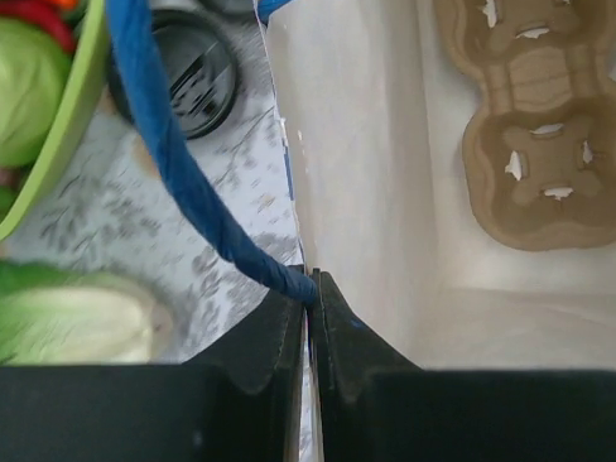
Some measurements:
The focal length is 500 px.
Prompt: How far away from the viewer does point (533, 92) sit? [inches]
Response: That's 9.8 inches.

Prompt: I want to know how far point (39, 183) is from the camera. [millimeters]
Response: Estimated at 327 millimeters.

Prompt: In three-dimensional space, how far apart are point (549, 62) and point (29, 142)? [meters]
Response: Roughly 0.309 meters.

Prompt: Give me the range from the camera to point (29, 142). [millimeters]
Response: Roughly 315 millimeters from the viewpoint.

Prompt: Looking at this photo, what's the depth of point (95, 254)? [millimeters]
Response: It's 421 millimeters away.

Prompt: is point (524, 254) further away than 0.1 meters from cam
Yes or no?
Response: Yes.

